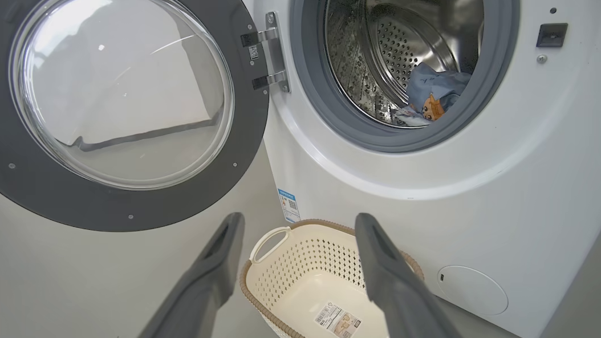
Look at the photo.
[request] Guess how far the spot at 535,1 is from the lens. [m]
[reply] Around 0.259 m.
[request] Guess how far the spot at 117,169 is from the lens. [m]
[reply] Around 0.406 m.
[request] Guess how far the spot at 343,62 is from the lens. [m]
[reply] Around 0.608 m.
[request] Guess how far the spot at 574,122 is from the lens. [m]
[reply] Around 0.266 m.
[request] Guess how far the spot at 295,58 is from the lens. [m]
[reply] Around 0.491 m.
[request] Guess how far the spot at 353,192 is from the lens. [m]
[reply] Around 0.526 m.
